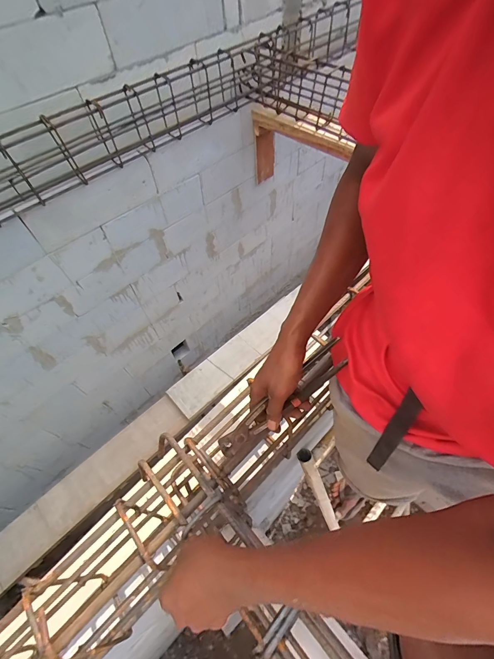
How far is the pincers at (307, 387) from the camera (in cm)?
49.8
